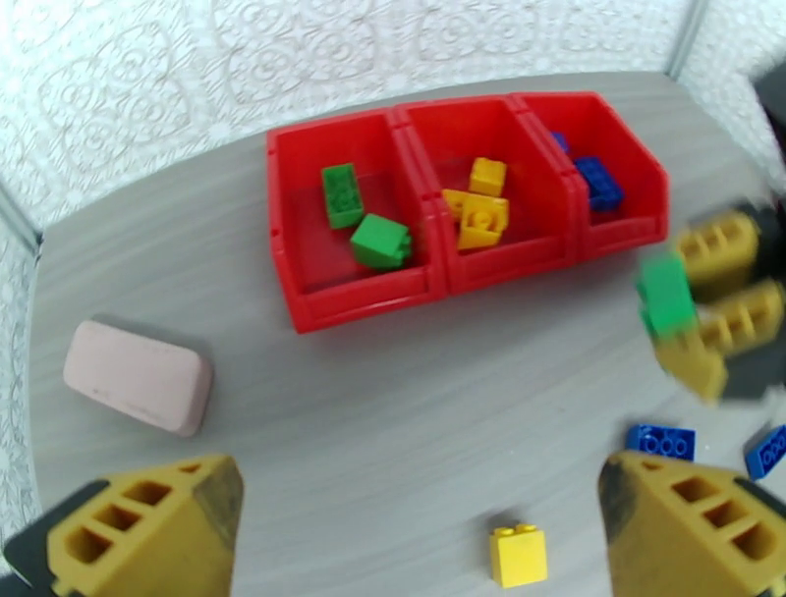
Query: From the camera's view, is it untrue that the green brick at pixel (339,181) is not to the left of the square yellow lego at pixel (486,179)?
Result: yes
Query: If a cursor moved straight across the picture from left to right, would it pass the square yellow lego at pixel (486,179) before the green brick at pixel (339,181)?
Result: no
